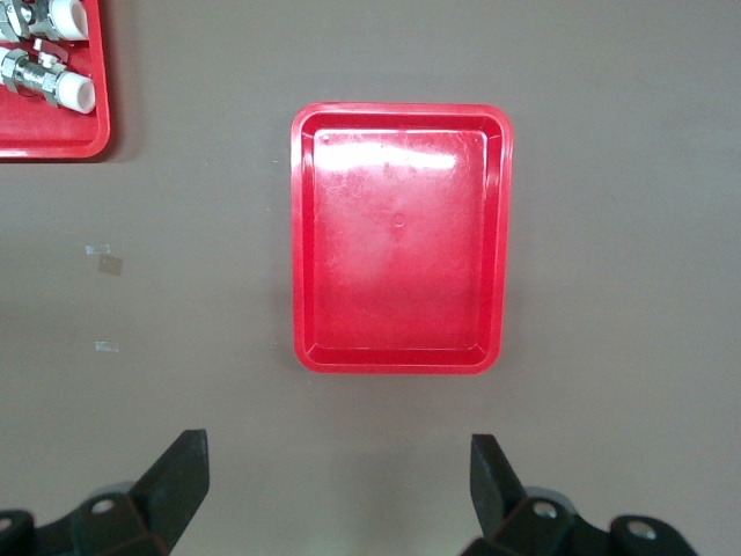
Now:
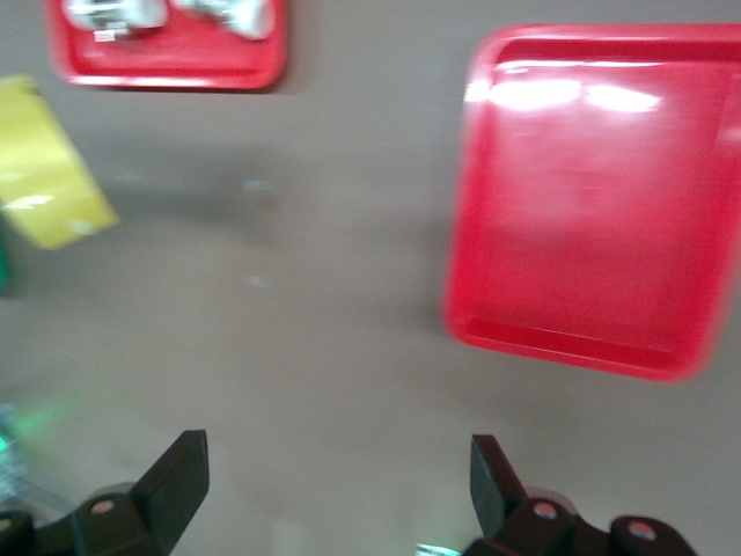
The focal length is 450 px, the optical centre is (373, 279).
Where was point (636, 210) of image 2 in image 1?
[433, 240]
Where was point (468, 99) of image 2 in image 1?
[288, 161]
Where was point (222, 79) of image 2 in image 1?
[46, 150]
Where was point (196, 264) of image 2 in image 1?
[29, 339]
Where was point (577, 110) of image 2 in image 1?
[376, 166]
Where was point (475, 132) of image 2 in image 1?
[297, 188]
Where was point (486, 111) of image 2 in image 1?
[304, 170]
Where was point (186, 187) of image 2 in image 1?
[11, 259]
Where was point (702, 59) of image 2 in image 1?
[455, 127]
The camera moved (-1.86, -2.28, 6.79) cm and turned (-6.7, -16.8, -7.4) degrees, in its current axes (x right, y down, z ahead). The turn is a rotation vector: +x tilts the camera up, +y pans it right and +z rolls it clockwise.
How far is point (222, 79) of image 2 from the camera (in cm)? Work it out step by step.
In image 1: (46, 150)
Lens distortion: small
With the camera's turn undone = (46, 150) rotated by (6.7, 16.8, 7.4) degrees = (227, 84)
Shift in x = 227 - 222 = 5 px, too small to triangulate
Depth by eye: about 53.3 cm
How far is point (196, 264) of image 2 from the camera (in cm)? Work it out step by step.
In image 1: (29, 339)
Lens distortion: small
With the camera's turn undone = (29, 339) rotated by (6.7, 16.8, 7.4) degrees = (204, 251)
Shift in y = 251 - 264 = -13 px
Pixels from centre = 251 - 279 = -28 px
Depth = (focal length * move down - pixels from centre * move ahead) / shift = (450 * (-2.28) - (-28) * 6.79) / (-13) = (-1026 - (-190.12)) / (-13) = -835.88 / (-13) = 64.3 cm
